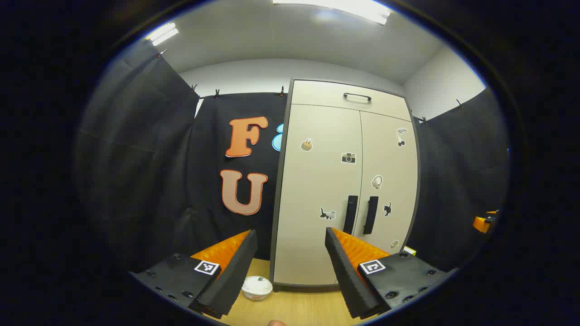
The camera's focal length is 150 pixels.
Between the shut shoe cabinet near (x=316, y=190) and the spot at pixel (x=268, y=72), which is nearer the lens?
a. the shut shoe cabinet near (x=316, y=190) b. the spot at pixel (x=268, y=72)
a
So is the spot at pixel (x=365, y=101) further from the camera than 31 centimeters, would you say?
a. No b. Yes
b
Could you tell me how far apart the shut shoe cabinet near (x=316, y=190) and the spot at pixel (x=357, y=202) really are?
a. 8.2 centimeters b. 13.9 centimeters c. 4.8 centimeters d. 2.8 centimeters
b
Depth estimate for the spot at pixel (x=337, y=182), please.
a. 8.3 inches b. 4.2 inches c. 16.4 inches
c
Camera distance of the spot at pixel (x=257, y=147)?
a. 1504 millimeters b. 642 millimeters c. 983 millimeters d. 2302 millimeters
c
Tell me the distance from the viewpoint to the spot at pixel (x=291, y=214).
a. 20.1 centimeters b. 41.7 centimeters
b
